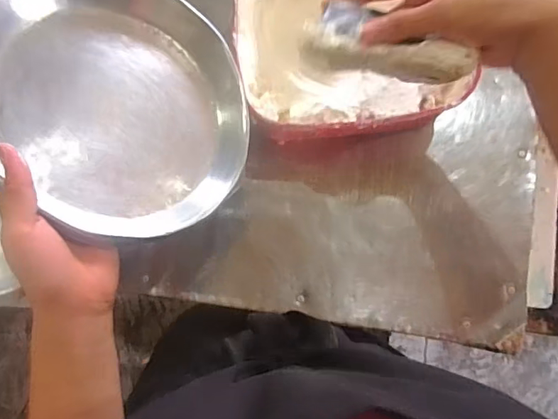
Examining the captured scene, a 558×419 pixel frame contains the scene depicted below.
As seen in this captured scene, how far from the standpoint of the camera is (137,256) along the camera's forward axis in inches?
17.84

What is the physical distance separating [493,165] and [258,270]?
9.27 inches

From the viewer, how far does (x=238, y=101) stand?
38.5 centimetres

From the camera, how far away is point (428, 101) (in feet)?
1.419

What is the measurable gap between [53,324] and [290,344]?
7.31 inches

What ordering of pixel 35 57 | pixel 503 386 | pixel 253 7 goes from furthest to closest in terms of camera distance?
pixel 503 386 > pixel 253 7 > pixel 35 57

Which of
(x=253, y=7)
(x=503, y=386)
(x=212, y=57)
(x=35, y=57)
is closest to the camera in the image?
(x=35, y=57)

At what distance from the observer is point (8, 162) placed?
27.2cm

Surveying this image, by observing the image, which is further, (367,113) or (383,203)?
(383,203)

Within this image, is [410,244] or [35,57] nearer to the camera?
[35,57]

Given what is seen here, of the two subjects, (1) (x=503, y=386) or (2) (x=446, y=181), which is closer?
(2) (x=446, y=181)

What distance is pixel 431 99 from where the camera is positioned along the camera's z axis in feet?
1.418

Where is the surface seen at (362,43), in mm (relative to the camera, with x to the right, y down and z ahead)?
(55, -114, 356)

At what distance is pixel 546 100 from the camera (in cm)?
34.5

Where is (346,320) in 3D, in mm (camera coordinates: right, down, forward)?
(59, 103, 455)

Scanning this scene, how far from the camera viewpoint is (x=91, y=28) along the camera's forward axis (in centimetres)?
36.7

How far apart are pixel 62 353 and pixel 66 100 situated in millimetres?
179

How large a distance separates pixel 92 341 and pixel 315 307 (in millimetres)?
217

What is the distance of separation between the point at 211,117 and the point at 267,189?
0.113 metres

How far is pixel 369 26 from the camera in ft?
1.157

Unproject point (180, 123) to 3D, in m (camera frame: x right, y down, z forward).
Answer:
(-0.078, -0.066, 0.378)

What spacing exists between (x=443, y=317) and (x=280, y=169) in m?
0.200

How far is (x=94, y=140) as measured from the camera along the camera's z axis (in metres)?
0.346
